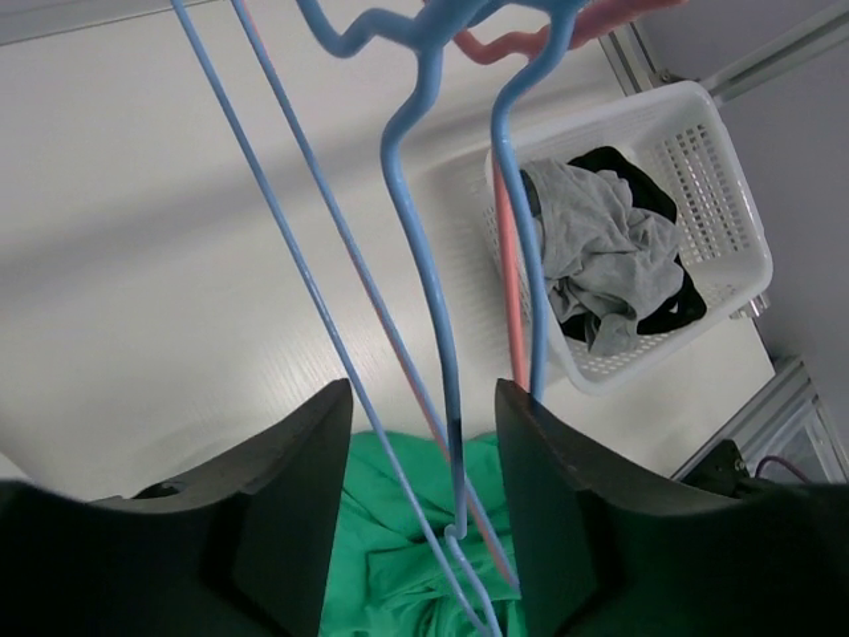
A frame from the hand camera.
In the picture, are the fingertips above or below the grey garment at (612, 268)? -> below
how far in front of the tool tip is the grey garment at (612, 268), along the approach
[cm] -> 29.5 centimetres
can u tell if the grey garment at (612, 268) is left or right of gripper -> right
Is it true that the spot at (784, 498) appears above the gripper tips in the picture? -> no
